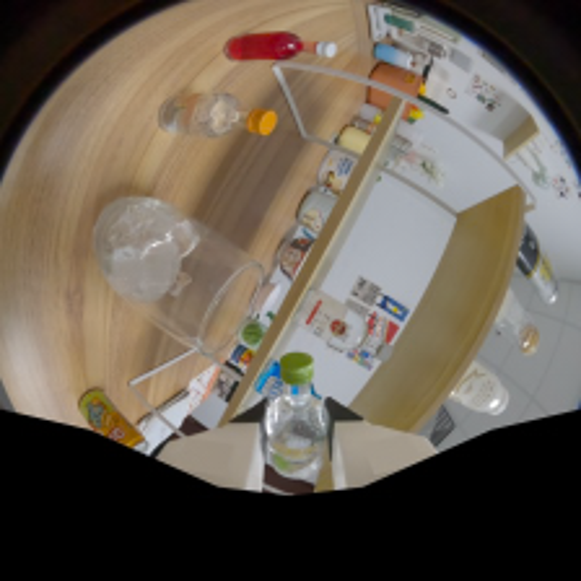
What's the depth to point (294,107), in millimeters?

258 millimeters.

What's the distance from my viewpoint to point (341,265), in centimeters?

It's 192.1 centimeters away.

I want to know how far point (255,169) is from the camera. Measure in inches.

The depth is 11.6 inches.

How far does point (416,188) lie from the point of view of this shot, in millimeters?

Roughly 313 millimeters from the viewpoint.

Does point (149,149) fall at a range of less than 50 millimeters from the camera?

no

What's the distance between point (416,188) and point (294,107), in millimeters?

Approximately 239 millimeters.

